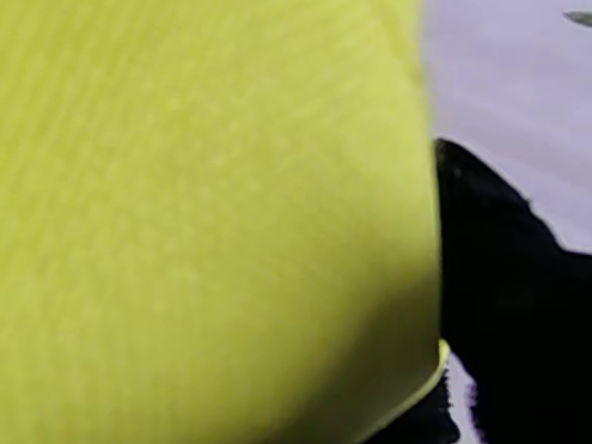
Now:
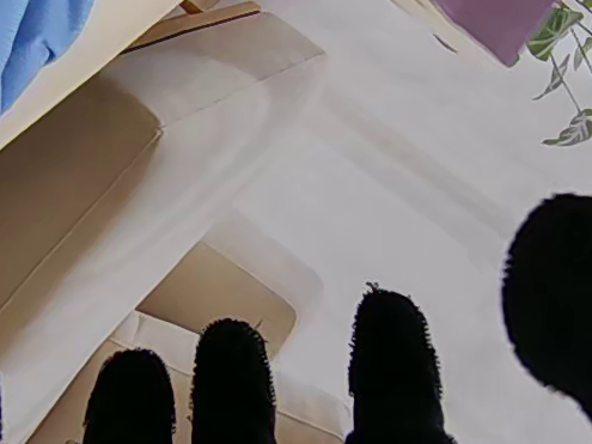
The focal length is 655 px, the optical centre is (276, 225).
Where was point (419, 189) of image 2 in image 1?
[576, 200]
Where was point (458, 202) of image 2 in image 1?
out of view
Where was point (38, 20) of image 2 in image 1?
out of view
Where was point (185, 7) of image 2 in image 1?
hidden
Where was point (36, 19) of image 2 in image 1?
out of view
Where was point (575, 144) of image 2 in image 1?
out of view
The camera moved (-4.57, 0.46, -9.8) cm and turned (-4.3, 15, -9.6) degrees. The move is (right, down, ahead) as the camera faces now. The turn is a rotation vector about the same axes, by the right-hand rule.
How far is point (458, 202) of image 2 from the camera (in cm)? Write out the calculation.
In image 1: out of view, so can't triangulate
Depth by eye: about 73.5 cm
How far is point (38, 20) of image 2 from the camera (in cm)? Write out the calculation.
In image 1: out of view, so can't triangulate
Depth by eye: about 31.5 cm
